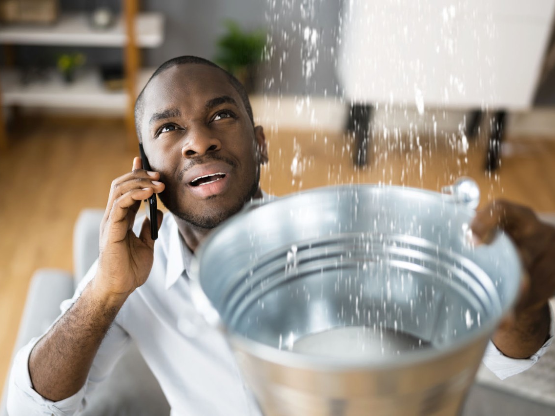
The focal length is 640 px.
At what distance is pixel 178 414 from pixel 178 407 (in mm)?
20

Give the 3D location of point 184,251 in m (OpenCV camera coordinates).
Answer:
(-0.15, 0.07, 1.04)

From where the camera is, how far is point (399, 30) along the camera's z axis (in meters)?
2.61

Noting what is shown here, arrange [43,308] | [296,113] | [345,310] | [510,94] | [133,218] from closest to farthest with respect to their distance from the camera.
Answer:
[345,310] → [133,218] → [43,308] → [510,94] → [296,113]

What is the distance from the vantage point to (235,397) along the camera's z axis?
1.05 meters

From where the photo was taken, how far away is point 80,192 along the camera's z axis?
9.19 ft

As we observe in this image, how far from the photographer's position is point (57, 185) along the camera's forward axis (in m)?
2.86

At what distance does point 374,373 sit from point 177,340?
0.69 m

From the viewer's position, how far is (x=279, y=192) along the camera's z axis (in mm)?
1485

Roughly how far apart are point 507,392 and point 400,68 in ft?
5.36

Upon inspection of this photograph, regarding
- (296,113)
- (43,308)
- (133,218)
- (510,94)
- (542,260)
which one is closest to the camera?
(542,260)

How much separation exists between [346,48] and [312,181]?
0.92m

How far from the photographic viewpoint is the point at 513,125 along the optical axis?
337cm

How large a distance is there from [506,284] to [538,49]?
2.47 metres

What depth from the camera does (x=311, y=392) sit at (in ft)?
1.44

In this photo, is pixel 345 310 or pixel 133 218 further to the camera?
pixel 133 218

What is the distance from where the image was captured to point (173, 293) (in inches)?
41.6

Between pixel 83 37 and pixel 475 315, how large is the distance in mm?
2606

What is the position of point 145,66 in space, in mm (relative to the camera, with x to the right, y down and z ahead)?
(-674, -724, 3276)

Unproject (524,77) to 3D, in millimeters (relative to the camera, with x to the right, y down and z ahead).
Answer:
(1056, -559, 2766)

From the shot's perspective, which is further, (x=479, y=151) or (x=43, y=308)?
(x=479, y=151)

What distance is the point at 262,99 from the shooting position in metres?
3.36
